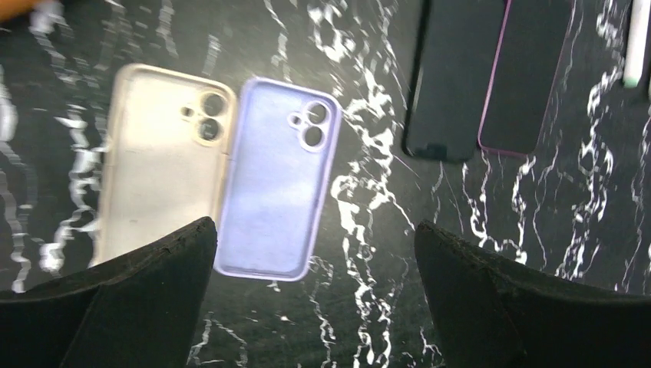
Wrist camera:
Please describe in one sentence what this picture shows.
Two phone cases and two dark, phone-shaped objects lie on a black surface with white marble-like veins, with dark gripper fingers visible at the lower edge.
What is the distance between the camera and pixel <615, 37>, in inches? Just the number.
13.1
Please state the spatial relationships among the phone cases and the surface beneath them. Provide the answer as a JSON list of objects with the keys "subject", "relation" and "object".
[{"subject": "cream phone case", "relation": "next to", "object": "lavender phone case"}, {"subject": "cream phone case", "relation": "on", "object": "black marbled surface"}, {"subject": "lavender phone case", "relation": "on", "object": "black marbled surface"}]
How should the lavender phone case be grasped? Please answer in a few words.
Gently, by its two long sides.
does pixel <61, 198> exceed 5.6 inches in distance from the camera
Yes
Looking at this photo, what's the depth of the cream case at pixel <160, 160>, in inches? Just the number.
9.3
